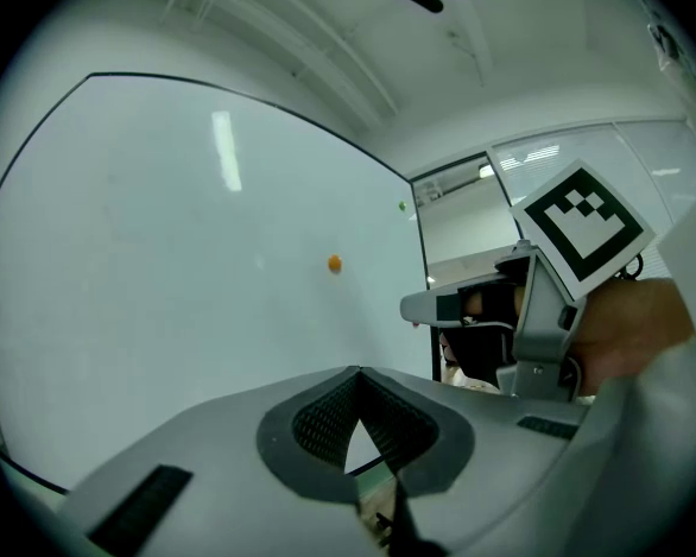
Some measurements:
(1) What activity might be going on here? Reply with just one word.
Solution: Gripping
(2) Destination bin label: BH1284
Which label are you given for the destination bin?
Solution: BH1284
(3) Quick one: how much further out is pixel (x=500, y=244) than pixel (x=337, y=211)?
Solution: ~198.5 centimeters
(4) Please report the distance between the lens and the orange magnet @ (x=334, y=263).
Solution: ~37.0 centimeters
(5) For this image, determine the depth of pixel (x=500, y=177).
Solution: ~93.8 centimeters
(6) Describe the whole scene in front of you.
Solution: You are facing a large, mostly blank white board with a dark frame and a few small colored round objects on it. On the right, a person's hand holds a grey gripper device with a black-and-white square marker attached. Behind that are glass panels, and the ceiling above is white.
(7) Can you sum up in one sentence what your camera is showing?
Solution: A wide-angle view shows a large whiteboard with small colored dots on it, the jaws of a grey gripper in front, and a hand holding another grey gripper device at the right.
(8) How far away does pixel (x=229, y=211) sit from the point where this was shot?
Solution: ~26.7 centimeters
